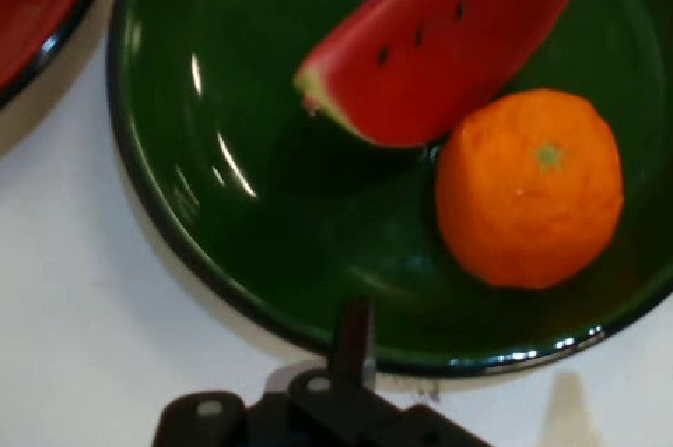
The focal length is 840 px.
Let's figure out how wide the orange is.
(A) 1.2in
(B) 2.4in
B
Estimate the real-world distance between the green plate at (294, 217) and the orange at (530, 175).
(A) 2.3in
(B) 1.4in
(C) 3.5in
(D) 0.9in
C
Depth of the green plate from the viewer?
(A) 6.9in
(B) 2.3in
(C) 4.0in
(D) 11.8in
D
Find the depth of the orange.
(A) 1.3in
(B) 10.2in
(C) 5.1in
(D) 2.6in
B
